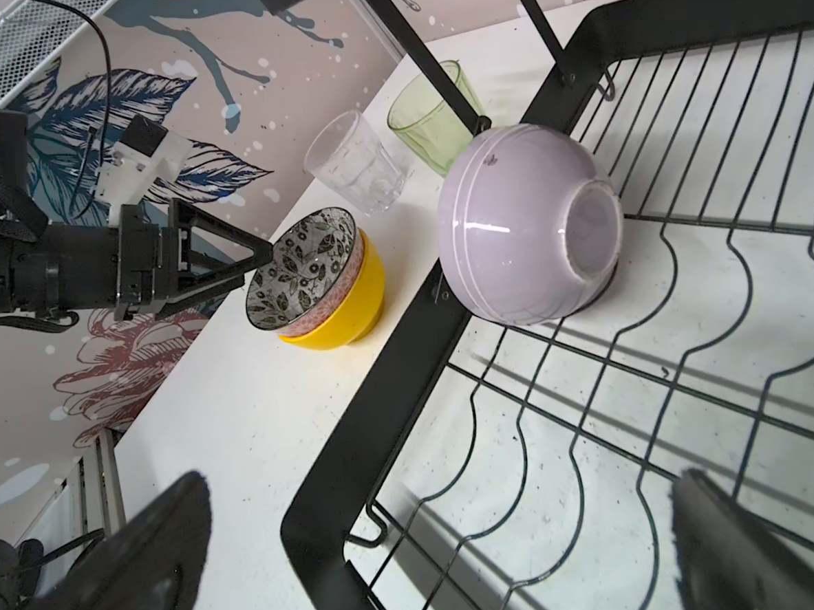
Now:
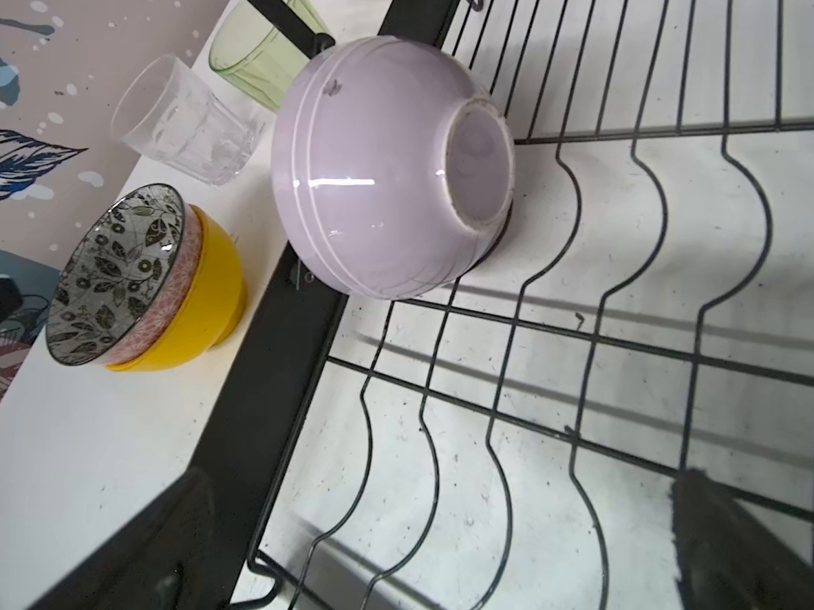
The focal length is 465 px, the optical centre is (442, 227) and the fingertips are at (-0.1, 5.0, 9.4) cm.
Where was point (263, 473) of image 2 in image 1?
[384, 444]
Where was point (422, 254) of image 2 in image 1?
[538, 290]
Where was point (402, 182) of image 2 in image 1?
[530, 234]
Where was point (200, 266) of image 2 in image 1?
[359, 275]
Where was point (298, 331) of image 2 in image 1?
[428, 338]
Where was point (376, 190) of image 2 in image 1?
[510, 237]
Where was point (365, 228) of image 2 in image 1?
[497, 264]
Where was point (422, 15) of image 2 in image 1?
[560, 103]
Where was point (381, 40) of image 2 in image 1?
[528, 127]
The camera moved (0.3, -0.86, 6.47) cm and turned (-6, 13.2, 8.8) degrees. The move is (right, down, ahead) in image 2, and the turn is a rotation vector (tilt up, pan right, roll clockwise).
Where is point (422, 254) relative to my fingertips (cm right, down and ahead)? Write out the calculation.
Same point in image 1: (538, 290)
Lens distortion: small, but non-square pixels can throw off triangulation
Estimated depth ≈ 17.9 cm
Right of the camera = (x − centre x) × depth / focal length = (422 − 442) × 17.9 / 465 = -0.8 cm
Down from the camera = (y − centre y) × depth / focal length = (254 − 227) × 17.9 / 465 = 1.0 cm
Offset = (right, down, depth) − fingertips = (-0.8, 1.0, 17.9) − (-0.1, 5.0, 9.4) = (-0.7, -4.0, 8.5) cm
Is that point where the fingertips would close? no
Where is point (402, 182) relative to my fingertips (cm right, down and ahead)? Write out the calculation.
Same point in image 1: (530, 234)
Lens distortion: small
With the camera's turn undone = (530, 234) rotated by (6, -13.2, -8.8) degrees = (419, 180)
Parallax in x = 419 − 402 = 17 px
Pixels from centre = 419 − 442 = -23 px
Depth = (focal length × move right − pixels from centre × move ahead) / parallax = (465 × 0.3 − (-23) × 6.47) / 17 = (139.5 − (-148.81)) / 17 = 288.31 / 17 = 17.0 cm
Right of the camera ≈ -1.4 cm
Down from the camera ≈ -1.5 cm
Offset = (right, down, depth) − fingertips = (-1.4, -1.5, 17.0) − (-0.1, 5.0, 9.4) = (-1.3, -6.5, 7.6) cm
Is that point where the fingertips would close? no
